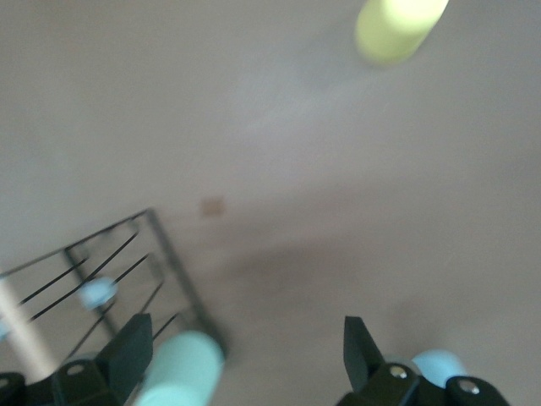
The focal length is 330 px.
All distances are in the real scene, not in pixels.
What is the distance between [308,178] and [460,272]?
0.729 feet

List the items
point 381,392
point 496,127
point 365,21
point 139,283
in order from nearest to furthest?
point 381,392
point 365,21
point 496,127
point 139,283

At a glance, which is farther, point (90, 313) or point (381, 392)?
point (90, 313)

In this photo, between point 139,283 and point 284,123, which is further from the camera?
point 139,283

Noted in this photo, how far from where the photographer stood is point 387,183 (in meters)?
0.390

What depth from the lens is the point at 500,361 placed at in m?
0.418

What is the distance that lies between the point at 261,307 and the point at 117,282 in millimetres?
196

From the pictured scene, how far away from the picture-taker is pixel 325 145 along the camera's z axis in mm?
388

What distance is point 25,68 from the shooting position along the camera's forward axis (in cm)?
39.5

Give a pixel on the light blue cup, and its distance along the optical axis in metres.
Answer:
(441,365), 0.396 metres

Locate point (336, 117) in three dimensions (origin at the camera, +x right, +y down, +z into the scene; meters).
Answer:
(0.075, -0.101, 0.382)

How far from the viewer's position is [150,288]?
434 millimetres

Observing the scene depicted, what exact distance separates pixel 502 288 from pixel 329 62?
1.138 feet

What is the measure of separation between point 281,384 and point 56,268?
34.3 centimetres

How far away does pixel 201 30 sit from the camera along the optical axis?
0.376 m

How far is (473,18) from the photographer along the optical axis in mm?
354

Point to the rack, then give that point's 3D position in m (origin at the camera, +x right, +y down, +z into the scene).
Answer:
(126, 262), at (-0.193, 0.077, 0.429)

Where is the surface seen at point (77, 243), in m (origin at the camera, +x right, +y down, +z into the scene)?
(-0.256, 0.051, 0.425)

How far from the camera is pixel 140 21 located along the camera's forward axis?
378 millimetres
